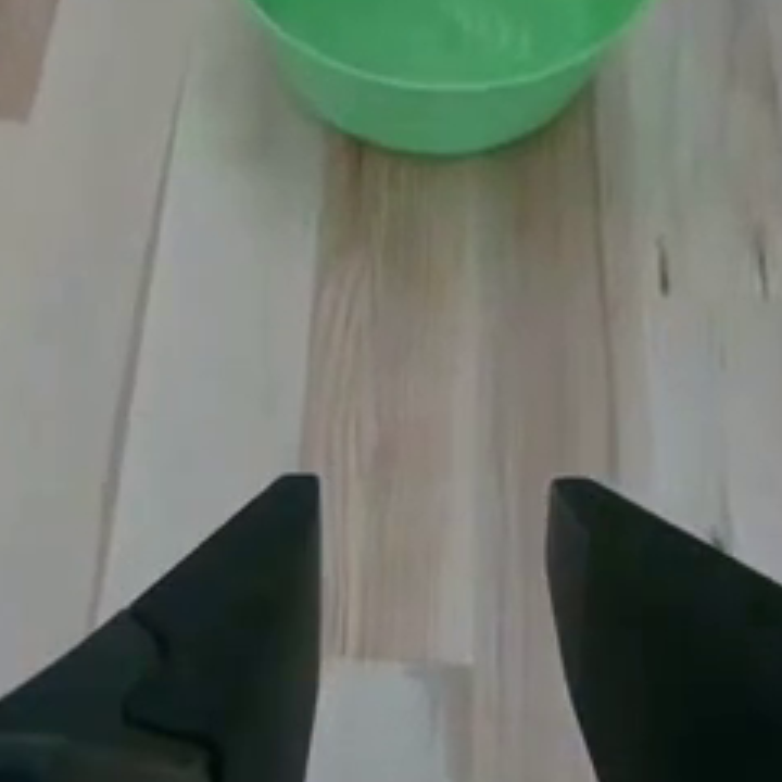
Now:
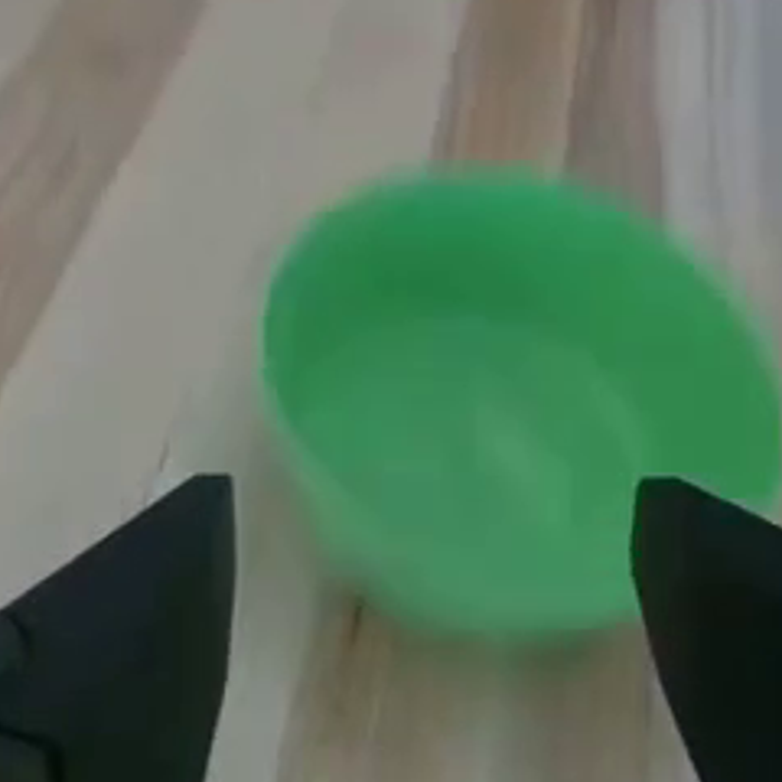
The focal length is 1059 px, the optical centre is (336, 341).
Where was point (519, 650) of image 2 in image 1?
[489, 155]
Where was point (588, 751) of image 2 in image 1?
[552, 213]
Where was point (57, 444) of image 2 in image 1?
[98, 87]
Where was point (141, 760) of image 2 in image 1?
on the gripper
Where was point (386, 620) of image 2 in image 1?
[380, 156]
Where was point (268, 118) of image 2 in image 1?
out of view
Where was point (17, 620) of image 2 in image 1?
on the gripper
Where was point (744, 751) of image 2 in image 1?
on the gripper
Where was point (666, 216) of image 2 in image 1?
out of view
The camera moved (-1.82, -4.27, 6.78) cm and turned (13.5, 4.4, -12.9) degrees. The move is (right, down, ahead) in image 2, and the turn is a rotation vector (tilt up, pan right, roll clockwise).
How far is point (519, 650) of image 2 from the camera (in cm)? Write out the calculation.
Match in image 1: (489, 155)
Lens distortion: small
Without the rotation = (489, 155) rotated by (-13.5, -4.4, 12.9) degrees = (415, 434)
Parallax in y = 434 - 650 = -216 px
Pixels from centre = 434 - 341 = 93 px
Depth = (focal length · move down - pixels from centre · move ahead) / parallax = (1059 · (-4.27) - 93 · 6.78) / (-216) = (-4521.93 - 630.54) / (-216) = -5152.47 / (-216) = 23.9 cm
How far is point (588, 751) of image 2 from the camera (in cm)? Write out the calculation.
Match in image 1: (552, 213)
Lens distortion: small
Without the rotation = (552, 213) rotated by (-13.5, -4.4, 12.9) degrees = (464, 504)
Parallax in y = 504 - 751 = -247 px
Pixels from centre = 504 - 341 = 163 px
Depth = (focal length · move down - pixels from centre · move ahead) / parallax = (1059 · (-4.27) - 163 · 6.78) / (-247) = (-4521.93 - 1105.14) / (-247) = -5627.07 / (-247) = 22.8 cm
